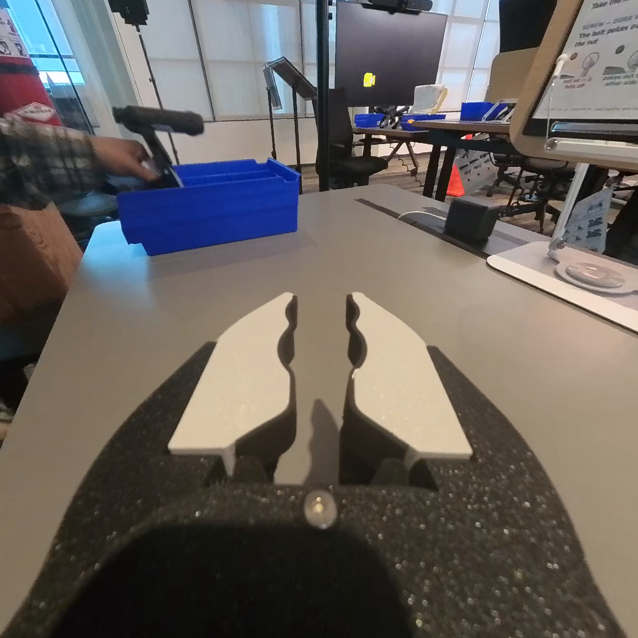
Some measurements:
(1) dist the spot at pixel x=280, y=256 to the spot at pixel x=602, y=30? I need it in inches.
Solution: 18in
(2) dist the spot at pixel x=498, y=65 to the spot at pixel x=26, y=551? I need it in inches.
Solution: 98in
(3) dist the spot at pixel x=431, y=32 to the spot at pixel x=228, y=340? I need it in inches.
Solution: 216in
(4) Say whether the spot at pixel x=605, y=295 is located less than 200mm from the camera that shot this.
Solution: Nope
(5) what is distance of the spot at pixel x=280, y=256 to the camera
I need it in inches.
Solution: 18in
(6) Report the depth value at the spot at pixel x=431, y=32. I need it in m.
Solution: 3.67m
